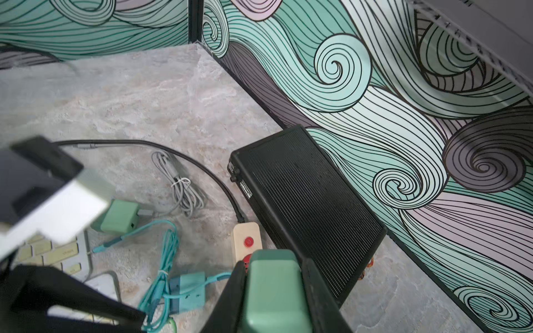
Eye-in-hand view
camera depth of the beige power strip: 0.308 m
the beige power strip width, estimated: 0.048 m
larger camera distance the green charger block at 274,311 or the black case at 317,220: the black case
